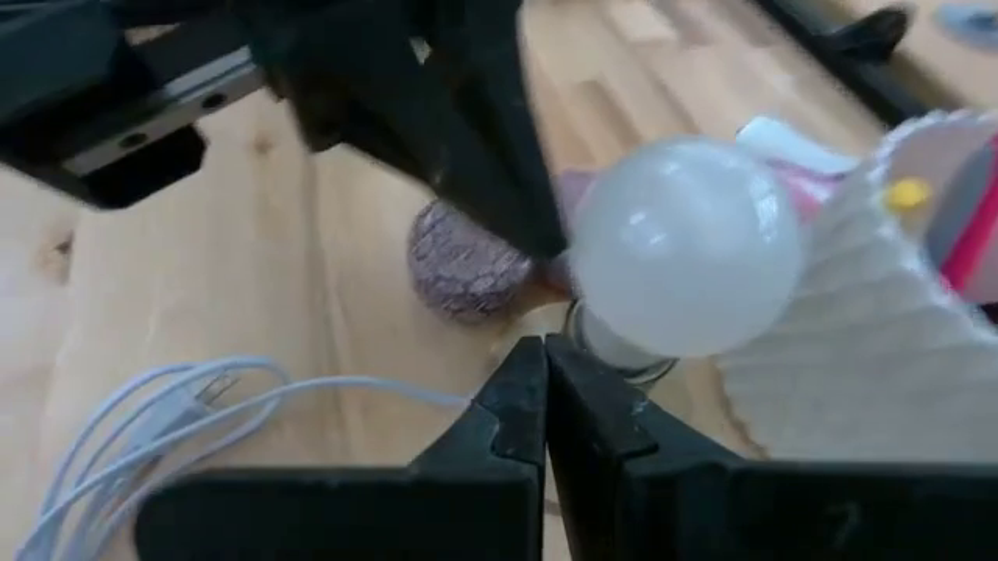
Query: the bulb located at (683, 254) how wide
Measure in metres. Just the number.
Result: 0.055
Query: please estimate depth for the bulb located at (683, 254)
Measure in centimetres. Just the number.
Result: 11.8
